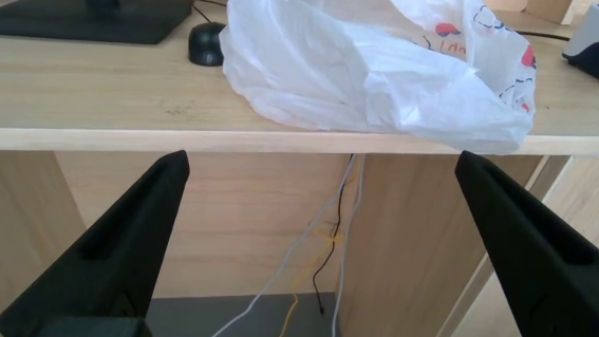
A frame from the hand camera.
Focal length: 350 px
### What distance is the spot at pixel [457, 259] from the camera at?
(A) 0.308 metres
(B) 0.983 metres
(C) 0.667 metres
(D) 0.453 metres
D

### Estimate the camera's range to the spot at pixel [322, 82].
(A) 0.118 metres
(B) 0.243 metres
B

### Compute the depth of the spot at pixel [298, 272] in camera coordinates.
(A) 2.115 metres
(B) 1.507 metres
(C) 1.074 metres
C

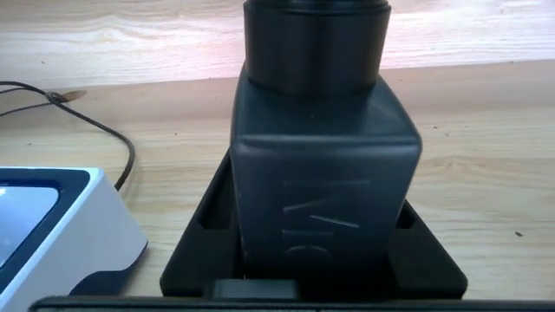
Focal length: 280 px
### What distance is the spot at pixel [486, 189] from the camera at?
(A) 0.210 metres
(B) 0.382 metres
A

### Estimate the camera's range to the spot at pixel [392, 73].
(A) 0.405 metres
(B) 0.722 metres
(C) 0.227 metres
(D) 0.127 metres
A

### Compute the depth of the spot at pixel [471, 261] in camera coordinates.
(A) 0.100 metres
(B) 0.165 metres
B

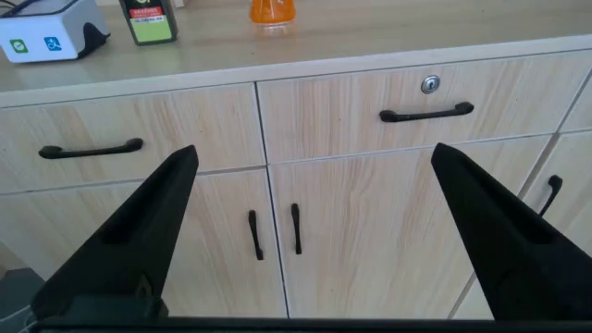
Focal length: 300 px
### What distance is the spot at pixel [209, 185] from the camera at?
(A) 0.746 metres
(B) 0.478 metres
B

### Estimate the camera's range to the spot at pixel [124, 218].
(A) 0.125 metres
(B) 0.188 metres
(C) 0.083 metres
C

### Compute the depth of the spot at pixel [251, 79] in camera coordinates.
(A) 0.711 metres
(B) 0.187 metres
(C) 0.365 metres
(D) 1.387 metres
C

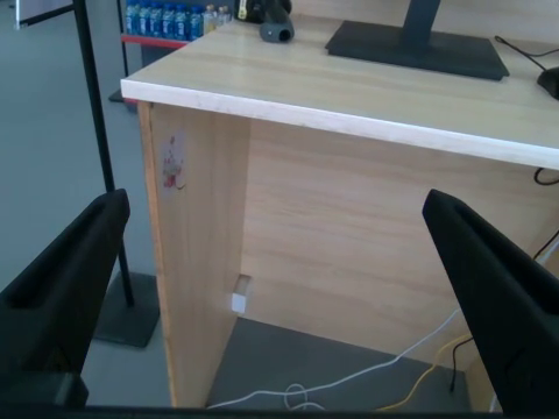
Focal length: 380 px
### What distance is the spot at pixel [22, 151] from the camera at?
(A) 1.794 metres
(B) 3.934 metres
A

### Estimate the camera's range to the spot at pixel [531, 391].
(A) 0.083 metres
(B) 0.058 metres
A

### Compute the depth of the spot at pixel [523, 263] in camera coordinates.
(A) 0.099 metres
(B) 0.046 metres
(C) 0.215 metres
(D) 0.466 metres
A

